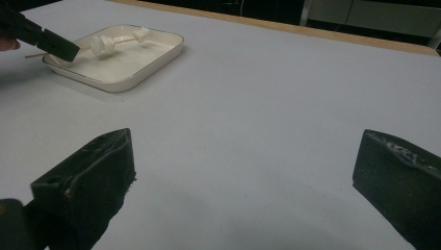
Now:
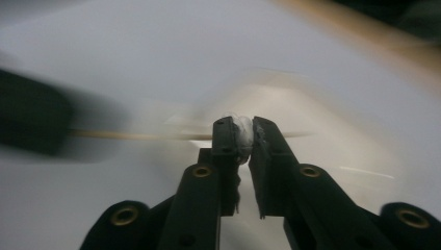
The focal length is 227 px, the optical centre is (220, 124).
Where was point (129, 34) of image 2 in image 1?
hidden
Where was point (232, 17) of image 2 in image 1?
[100, 16]
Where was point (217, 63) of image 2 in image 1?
[85, 34]
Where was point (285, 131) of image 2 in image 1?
[122, 50]
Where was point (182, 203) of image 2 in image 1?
on the gripper
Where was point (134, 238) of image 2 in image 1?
on the gripper
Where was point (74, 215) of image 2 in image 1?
out of view
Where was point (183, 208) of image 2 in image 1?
on the gripper
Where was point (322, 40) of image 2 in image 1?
[160, 15]
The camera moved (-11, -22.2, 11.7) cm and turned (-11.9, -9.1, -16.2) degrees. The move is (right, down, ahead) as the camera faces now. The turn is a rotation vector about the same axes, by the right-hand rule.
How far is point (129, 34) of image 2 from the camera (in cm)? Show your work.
Same point in image 1: hidden, so can't triangulate
Depth by eye ≈ 28.5 cm
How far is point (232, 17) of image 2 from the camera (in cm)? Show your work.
Same point in image 1: (100, 16)
Lens distortion: small
With the camera's turn undone = (100, 16) rotated by (11.9, 9.1, 16.2) degrees = (172, -68)
Disparity in y = -68 - 17 = -85 px
Pixels from centre = -68 - 124 = -192 px
Depth = (focal length * move down - pixels from centre * move ahead) / disparity = (227 * (-22.2) - (-192) * 11.7) / (-85) = (-5039.4 - (-2246.4)) / (-85) = -2793 / (-85) = 32.9 cm
